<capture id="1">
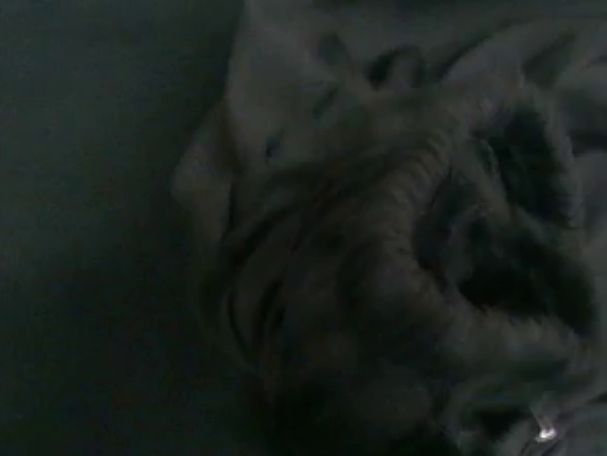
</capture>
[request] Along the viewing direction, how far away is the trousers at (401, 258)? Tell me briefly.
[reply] Looks like 125 millimeters.
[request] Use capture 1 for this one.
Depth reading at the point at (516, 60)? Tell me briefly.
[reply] Looks like 242 millimeters.
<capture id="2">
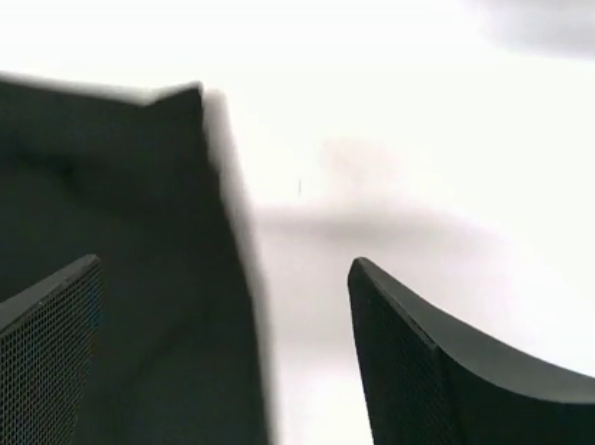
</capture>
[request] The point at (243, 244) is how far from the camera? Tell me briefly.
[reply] About 296 millimeters from the camera.
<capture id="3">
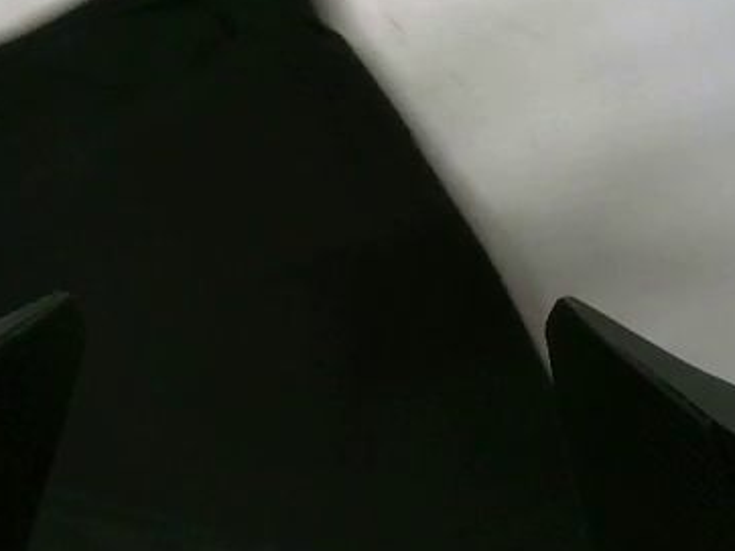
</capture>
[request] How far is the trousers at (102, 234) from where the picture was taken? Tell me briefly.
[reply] Roughly 277 millimeters from the viewpoint.
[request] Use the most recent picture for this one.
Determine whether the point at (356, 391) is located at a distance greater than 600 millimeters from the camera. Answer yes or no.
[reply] no
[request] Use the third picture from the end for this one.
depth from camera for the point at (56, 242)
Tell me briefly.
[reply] Roughly 199 millimeters.
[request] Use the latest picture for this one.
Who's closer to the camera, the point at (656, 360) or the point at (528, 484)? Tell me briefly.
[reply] The point at (656, 360) is closer to the camera.
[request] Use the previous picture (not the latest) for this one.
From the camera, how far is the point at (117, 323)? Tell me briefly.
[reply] Estimated at 287 millimeters.
